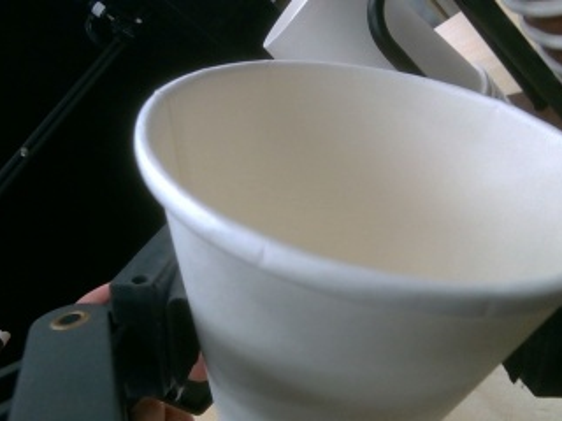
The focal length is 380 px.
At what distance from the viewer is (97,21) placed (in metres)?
1.460

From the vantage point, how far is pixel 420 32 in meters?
0.163

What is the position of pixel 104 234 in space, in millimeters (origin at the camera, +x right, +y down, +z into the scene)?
(-637, 86, 1409)

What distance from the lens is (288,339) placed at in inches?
1.95

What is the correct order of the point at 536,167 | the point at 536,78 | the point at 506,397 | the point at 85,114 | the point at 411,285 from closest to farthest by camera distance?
the point at 411,285 → the point at 536,167 → the point at 536,78 → the point at 506,397 → the point at 85,114

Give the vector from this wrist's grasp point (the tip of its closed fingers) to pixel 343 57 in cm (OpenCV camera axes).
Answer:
(1.2, -7.1, 4.6)

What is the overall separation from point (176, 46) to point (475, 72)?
5.037 ft

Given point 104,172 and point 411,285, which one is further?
point 104,172

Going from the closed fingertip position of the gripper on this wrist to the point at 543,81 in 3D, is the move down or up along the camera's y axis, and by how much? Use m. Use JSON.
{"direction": "up", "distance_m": 0.049}

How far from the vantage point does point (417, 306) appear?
3.9cm

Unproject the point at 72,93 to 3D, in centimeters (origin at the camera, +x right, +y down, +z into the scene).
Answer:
(-72.8, -41.0, 136.5)

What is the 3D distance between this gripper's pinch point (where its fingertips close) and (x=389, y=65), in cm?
8.8

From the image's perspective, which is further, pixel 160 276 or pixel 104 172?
pixel 104 172

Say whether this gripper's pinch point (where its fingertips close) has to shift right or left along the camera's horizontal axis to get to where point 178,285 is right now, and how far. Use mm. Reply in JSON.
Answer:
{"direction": "left", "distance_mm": 33}

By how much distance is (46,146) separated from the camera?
131.7 centimetres

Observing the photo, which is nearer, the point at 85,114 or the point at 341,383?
the point at 341,383

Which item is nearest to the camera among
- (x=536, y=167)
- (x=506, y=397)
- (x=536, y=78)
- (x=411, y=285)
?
(x=411, y=285)

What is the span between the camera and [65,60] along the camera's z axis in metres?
1.392

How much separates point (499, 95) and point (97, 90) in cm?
150.7

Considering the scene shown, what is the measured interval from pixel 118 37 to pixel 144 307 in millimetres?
1652

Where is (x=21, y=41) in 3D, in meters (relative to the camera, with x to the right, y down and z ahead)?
(-0.878, -0.576, 1.328)

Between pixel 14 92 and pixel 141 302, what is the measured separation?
1.561 meters

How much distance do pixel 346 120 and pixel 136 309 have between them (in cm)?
6.0

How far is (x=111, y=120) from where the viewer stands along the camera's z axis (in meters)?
1.429

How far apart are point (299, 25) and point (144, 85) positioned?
4.906ft

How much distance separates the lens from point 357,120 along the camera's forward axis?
0.089m

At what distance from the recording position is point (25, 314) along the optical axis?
1.305 metres
